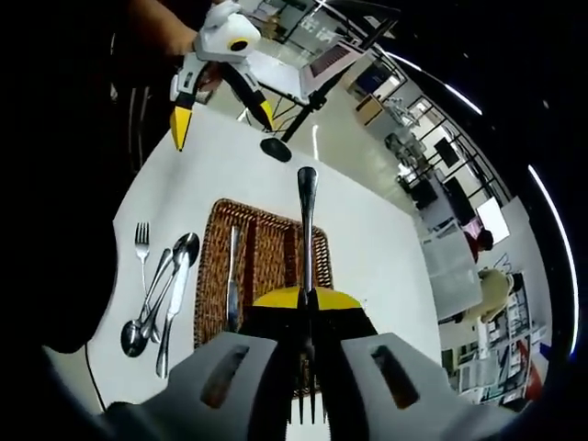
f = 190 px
What depth does the camera see the wicker tray at pixel 276,240 at? Round it. Reply in plain English. -> I'd estimate 41 cm.
From the camera, how far is the spot at pixel 289,229? Round it. Reply in plain English. -> I'd say 41 cm.
What is the distance between the camera and the spot at pixel 156,243? Round it. Reply in plain English. -> It's about 26 cm away.
Which has the lower depth value, the white table at pixel 386,248 or the spot at pixel 342,125? Reply in plain English. -> The closer one is the white table at pixel 386,248.
Which is the closer of the two, the spot at pixel 319,146 or the spot at pixel 286,78? Reply in plain English. -> The spot at pixel 286,78 is nearer the lens.
Say the depth of the spot at pixel 421,150. Round it. Reply in plain English. -> It's about 451 cm away.
Distance of the wicker tray at pixel 276,240 relative to the white table at pixel 386,248? Round it. Reply in plain English. -> 46 cm or so.
distance from camera to the spot at pixel 388,279? Round it. Reply in plain English. -> It's roughly 58 cm from the lens.
